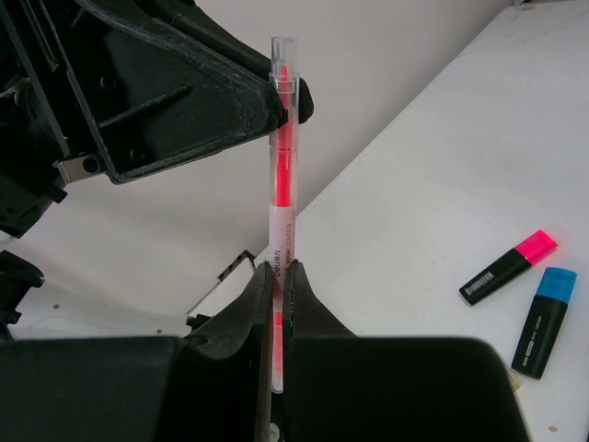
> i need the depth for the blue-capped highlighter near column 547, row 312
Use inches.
12.8 inches
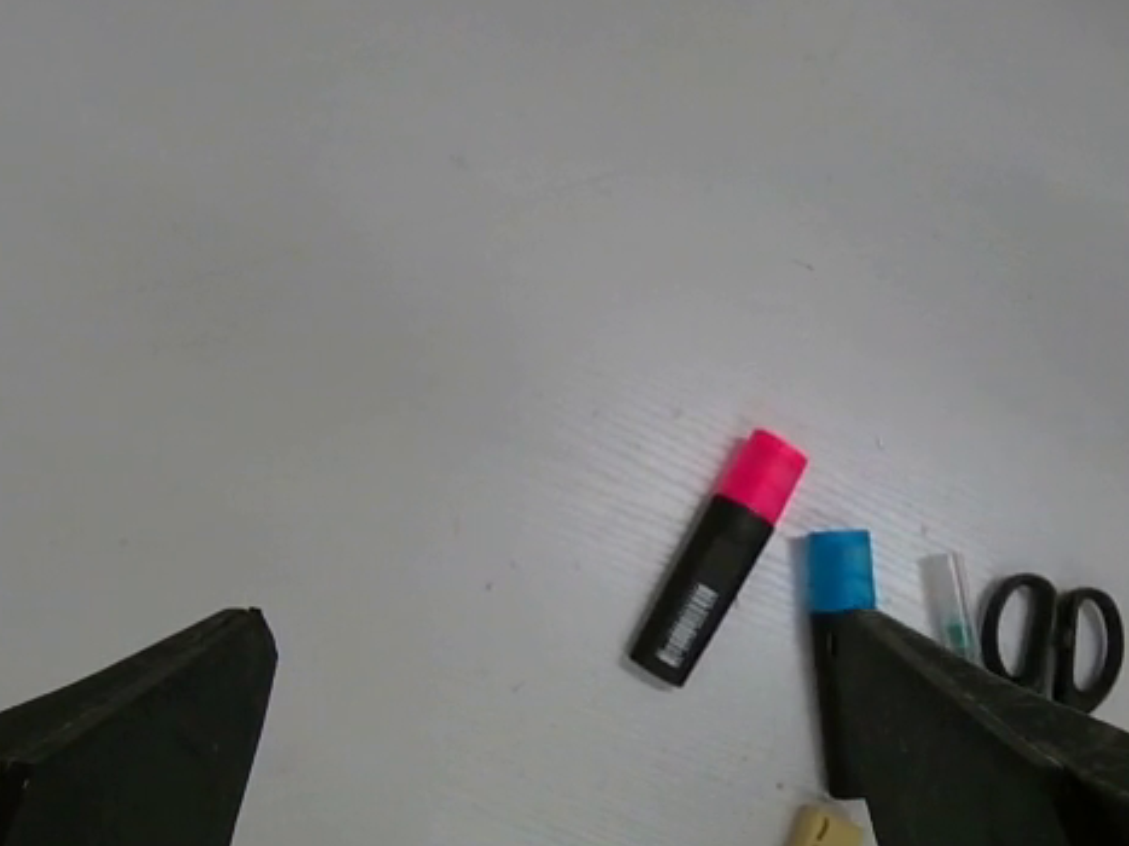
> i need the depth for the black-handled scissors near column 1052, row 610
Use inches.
15.5 inches
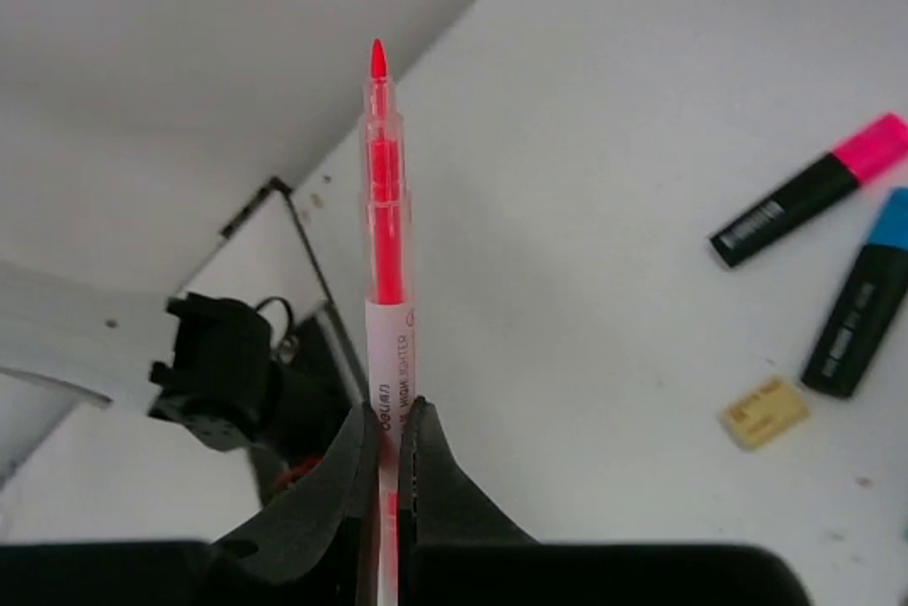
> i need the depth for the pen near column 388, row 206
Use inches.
4.7 inches
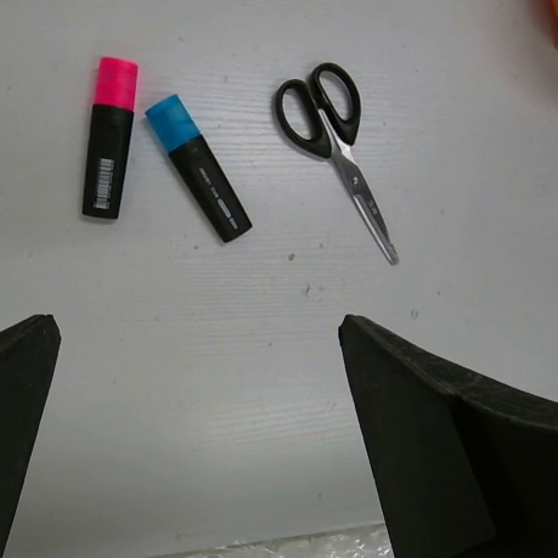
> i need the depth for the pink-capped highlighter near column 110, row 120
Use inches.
12.1 inches
